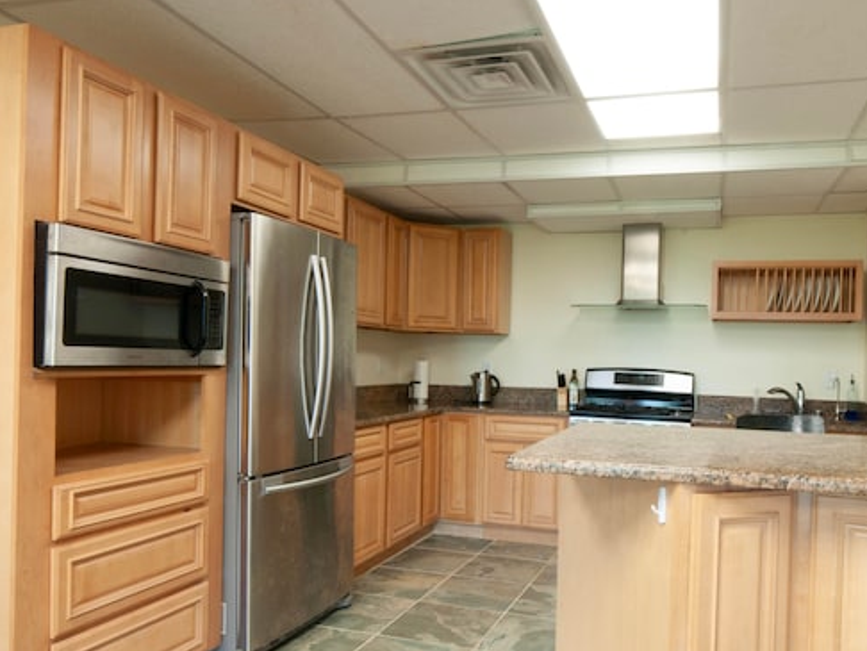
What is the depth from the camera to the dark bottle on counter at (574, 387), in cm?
480.1
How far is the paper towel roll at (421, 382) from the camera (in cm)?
500.8
